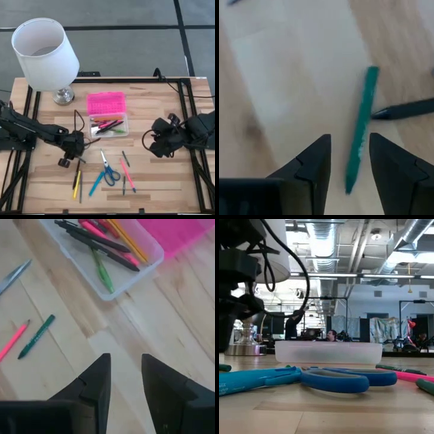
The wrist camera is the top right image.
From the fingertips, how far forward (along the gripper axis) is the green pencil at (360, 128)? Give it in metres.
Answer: 0.023 metres
